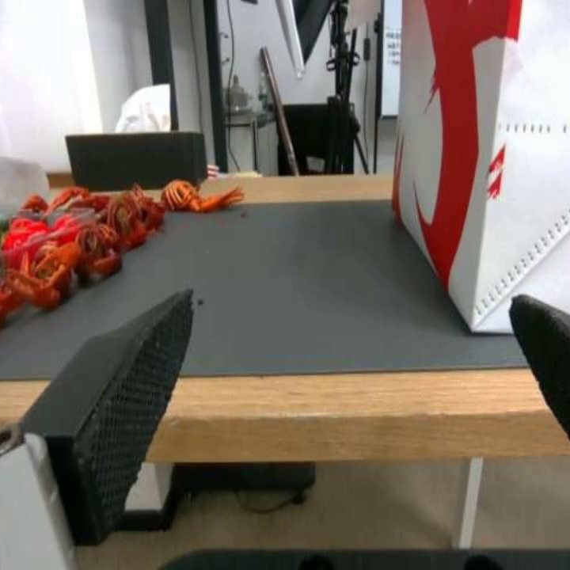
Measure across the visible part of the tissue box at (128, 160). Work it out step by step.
Physical span ~ 24.6 cm
Endpoints: (70, 163), (205, 158)
Span in pixels = sqrt((205 - 70)**2 + (163 - 158)**2) = 135 px
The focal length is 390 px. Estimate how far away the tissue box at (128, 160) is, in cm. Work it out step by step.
Distance = focal length * physical span / span in pixels = 390 * 24.6 / 135 = 71.1 cm
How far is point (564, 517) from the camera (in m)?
1.09
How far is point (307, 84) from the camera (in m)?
2.78
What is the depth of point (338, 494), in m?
1.21
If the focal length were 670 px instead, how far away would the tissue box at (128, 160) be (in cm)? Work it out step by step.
Distance = focal length * physical span / span in pixels = 670 * 24.6 / 135 = 122.1 cm
